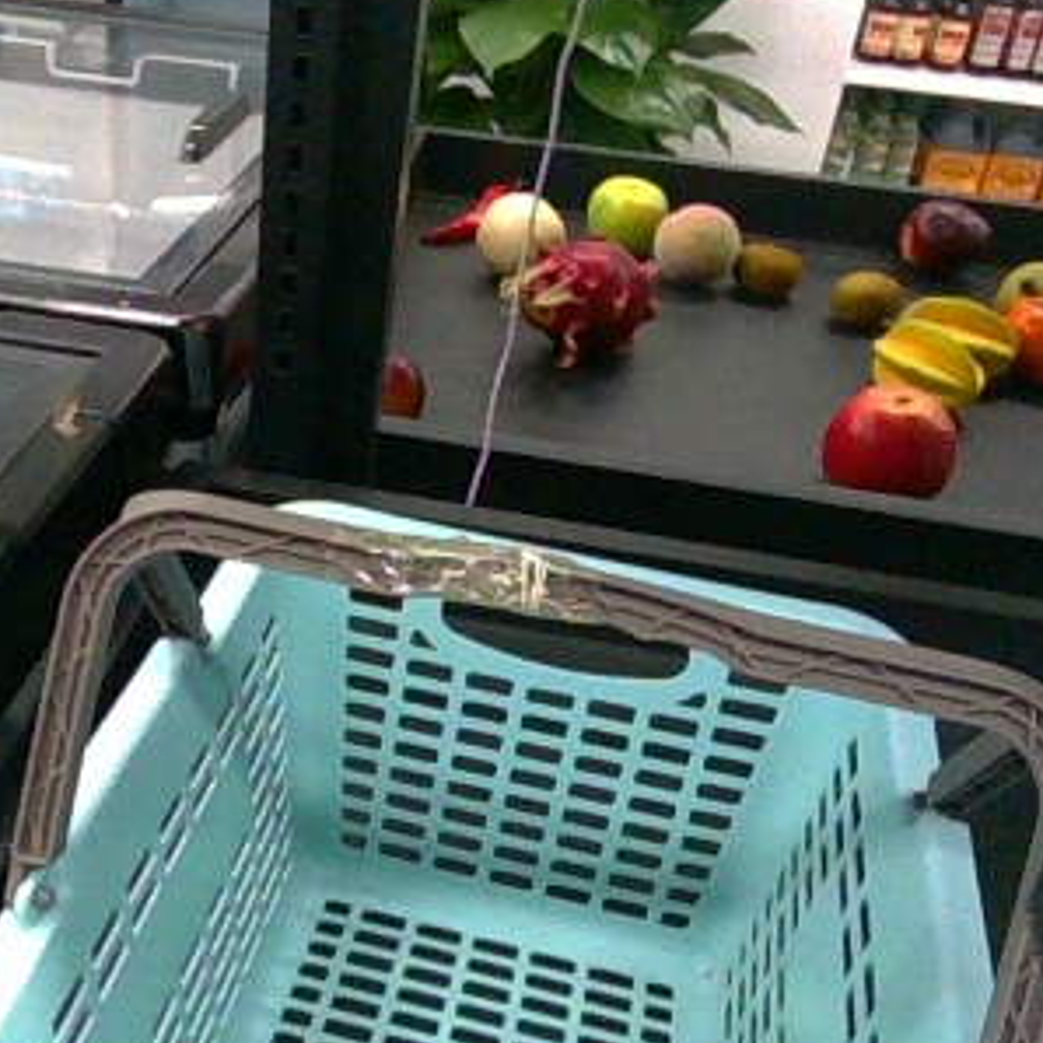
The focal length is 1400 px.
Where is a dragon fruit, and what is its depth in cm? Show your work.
Pixel: (586, 292)
Opposite edges: (555, 249), (628, 352)
Size in pixels = √((628 - 555)² + (352 - 249)²) = 126 px
Physical size ≈ 11.4 cm
Depth = focal length × physical size / size in pixels = 1400 × 11.4 / 126 = 126.7 cm
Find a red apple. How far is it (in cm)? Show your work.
Pixel: (890, 442)
Opposite edges: (828, 430), (953, 448)
Size in pixels = √((953 - 828)² + (448 - 430)²) = 126 px
Physical size ≈ 9.2 cm
Depth = focal length × physical size / size in pixels = 1400 × 9.2 / 126 = 102.2 cm
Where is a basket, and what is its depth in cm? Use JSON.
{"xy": [477, 1016], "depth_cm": 64.3}
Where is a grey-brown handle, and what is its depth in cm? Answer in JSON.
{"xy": [400, 565], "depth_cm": 38.4}
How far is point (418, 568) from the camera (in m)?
0.383
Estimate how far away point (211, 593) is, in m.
0.582
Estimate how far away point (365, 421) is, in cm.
94.5
